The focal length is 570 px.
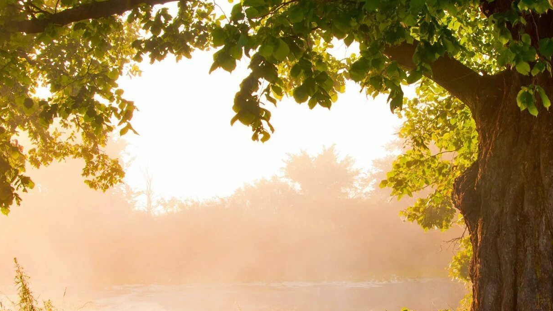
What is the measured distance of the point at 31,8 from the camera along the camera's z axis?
22.0 feet

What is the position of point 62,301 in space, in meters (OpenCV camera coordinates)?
(-9.35, 6.42, 25.64)

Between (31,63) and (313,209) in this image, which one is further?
(313,209)

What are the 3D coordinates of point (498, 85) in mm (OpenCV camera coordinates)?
(2680, -853, 6763)

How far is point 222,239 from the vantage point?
36.0 m

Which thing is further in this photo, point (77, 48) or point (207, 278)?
point (207, 278)

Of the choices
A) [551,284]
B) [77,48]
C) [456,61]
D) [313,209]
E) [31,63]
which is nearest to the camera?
[551,284]

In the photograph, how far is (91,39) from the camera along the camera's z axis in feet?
23.6

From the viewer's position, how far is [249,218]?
124 ft

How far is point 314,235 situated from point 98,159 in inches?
1099

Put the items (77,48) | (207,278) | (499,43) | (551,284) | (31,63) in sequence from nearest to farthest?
(499,43) < (551,284) < (31,63) < (77,48) < (207,278)

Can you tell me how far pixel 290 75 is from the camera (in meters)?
4.26

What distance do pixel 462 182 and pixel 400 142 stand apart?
1602 inches

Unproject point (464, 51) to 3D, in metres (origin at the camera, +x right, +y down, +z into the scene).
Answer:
(1.64, -0.91, 4.92)

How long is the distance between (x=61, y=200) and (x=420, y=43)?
44.5 meters

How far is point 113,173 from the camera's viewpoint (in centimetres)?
1003

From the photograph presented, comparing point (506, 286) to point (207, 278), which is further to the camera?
point (207, 278)

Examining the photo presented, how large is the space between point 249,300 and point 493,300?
19.3 m

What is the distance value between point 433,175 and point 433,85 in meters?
1.89

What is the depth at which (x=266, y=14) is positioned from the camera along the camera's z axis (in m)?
4.39

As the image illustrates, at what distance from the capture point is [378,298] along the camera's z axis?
81.7 feet

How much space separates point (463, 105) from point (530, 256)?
15.9ft

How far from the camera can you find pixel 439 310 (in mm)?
8408
